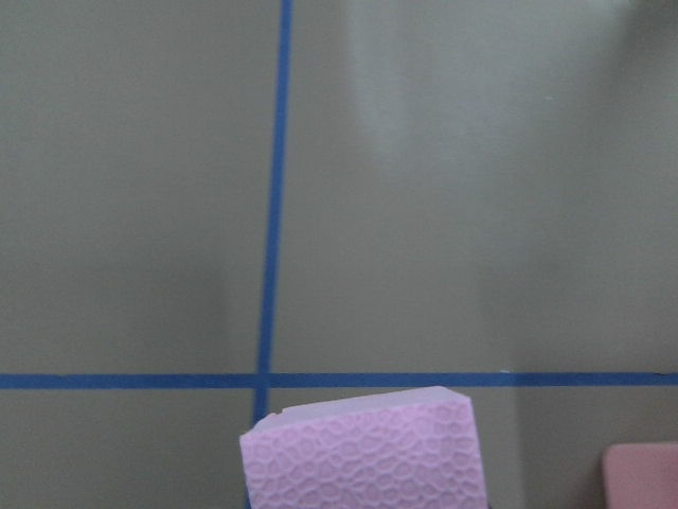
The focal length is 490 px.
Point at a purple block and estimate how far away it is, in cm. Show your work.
Position in the image: (400, 450)
Edges: (241, 448), (478, 448)
Apparent span = 478 − 241 = 237 px
True span ≈ 8.1 cm
Distance from the camera = focal length × true span ÷ apparent span = 490 × 8.1 ÷ 237 = 16.7 cm
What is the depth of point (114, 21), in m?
0.412
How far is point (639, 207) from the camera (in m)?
0.419
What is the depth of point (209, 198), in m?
0.377
